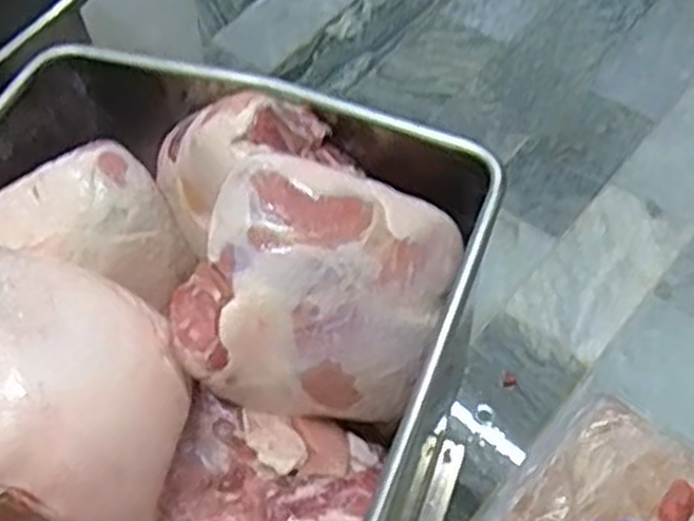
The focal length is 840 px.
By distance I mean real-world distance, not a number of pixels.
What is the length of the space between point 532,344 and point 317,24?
33.90 inches

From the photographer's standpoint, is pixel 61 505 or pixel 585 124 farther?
pixel 585 124

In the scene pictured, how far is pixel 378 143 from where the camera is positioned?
105.8 cm

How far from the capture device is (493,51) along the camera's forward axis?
186.8cm

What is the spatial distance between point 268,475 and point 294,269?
24.0 cm

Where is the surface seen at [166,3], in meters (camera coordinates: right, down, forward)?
(-0.315, -0.447, 1.473)

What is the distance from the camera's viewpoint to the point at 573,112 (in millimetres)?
1791

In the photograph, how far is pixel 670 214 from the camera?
165.8 centimetres

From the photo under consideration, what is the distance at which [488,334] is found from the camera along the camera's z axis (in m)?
1.583

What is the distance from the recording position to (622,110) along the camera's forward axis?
178.9 centimetres

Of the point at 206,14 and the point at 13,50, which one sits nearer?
the point at 13,50

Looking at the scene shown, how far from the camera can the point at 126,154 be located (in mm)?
1035

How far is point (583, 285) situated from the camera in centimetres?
160.2

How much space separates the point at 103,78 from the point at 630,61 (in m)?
1.187

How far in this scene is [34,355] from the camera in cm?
77.4

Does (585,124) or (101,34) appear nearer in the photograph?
(101,34)

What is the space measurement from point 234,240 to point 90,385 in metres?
0.193

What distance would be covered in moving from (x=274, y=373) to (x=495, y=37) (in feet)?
4.153

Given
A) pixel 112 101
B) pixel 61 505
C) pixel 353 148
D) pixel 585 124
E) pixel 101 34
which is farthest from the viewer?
pixel 585 124

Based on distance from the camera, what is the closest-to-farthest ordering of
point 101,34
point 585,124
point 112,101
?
point 112,101 < point 101,34 < point 585,124

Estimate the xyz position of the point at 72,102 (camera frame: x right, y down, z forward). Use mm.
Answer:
(-371, -213, 1132)

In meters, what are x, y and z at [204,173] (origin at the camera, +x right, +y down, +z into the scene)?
(-0.170, -0.104, 1.001)

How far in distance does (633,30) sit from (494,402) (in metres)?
0.918
